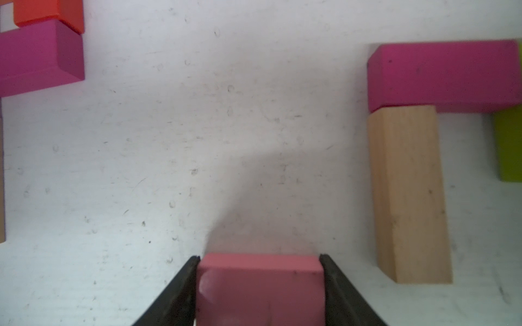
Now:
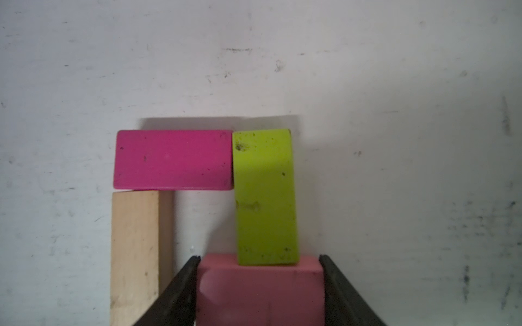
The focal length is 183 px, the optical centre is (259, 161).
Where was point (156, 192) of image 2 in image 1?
[432, 107]
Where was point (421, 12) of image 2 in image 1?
out of view
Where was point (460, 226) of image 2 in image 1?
out of view
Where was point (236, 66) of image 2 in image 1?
out of view
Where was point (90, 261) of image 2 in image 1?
[325, 190]
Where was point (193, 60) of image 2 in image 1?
out of view
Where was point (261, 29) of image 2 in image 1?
out of view
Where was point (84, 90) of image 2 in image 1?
[305, 15]
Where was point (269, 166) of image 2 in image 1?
out of view
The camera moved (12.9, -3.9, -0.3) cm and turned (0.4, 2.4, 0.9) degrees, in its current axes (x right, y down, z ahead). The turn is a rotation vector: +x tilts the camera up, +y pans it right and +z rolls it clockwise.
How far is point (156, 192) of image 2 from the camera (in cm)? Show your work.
Match in image 1: (432, 107)
Lens distortion: small
Corrected for the turn = (432, 107) rotated by (-0.4, -2.4, -0.9) degrees = (417, 108)
Disparity in x = 417 − 156 = 261 px
Pixels from centre = 417 − 259 = 158 px
Depth = (focal length × move right − pixels from centre × move ahead) / disparity = (183 × 12.9 − 158 × (-0.3)) / 261 = (2360.7 − (-47.4)) / 261 = 2408.1 / 261 = 9.2 cm
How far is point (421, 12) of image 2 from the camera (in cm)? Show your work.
Match in image 1: out of view, so can't triangulate
Depth by eye ≈ 10.9 cm
